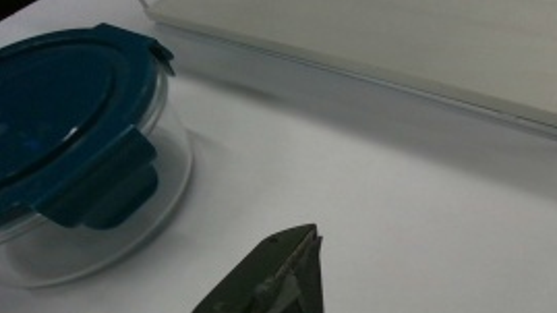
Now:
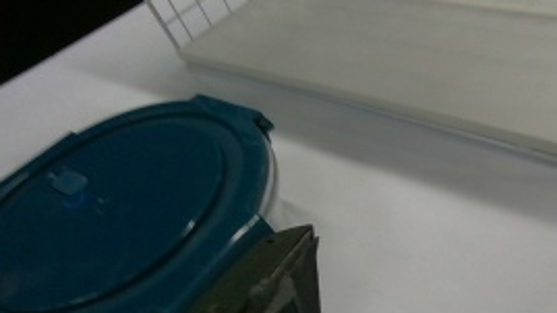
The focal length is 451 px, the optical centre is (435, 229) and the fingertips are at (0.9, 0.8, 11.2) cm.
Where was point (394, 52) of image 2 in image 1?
[375, 14]
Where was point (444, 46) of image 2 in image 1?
[428, 8]
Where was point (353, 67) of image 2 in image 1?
[331, 29]
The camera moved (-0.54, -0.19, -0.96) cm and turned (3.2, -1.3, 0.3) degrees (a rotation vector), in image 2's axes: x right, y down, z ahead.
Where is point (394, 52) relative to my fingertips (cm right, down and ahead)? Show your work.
Same point in image 1: (375, 14)
Lens distortion: small
Corrected for the turn = (375, 14) rotated by (-3.2, 1.3, -0.3) degrees = (386, 45)
Disparity in x = 386 − 394 = -8 px, too small to triangulate
Depth ≈ 33.5 cm
Right of the camera = (x − centre x) × depth / focal length = (394 − 435) × 33.5 / 451 = -3.0 cm
Down from the camera = (y − centre y) × depth / focal length = (52 − 229) × 33.5 / 451 = -13.1 cm
Offset = (right, down, depth) − fingertips = (-3.0, -13.1, 33.5) − (0.9, 0.8, 11.2) = (-3.9, -13.9, 22.3) cm
Between the fingers? no
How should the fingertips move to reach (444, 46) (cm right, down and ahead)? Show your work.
Same point in image 1: (428, 8)
Lens distortion: small
Corrected for the turn = (428, 8) rotated by (-3.2, 1.3, -0.3) degrees = (437, 38)
Disparity in y = 38 − 46 = -8 px, too small to triangulate
Depth ≈ 33.0 cm
Right of the camera = (x − centre x) × depth / focal length = (444 − 435) × 33.0 / 451 = 0.7 cm
Down from the camera = (y − centre y) × depth / focal length = (46 − 229) × 33.0 / 451 = -13.4 cm
Offset = (right, down, depth) − fingertips = (0.7, -13.4, 33.0) − (0.9, 0.8, 11.2) = (-0.2, -14.2, 21.8) cm
Between the fingers? no
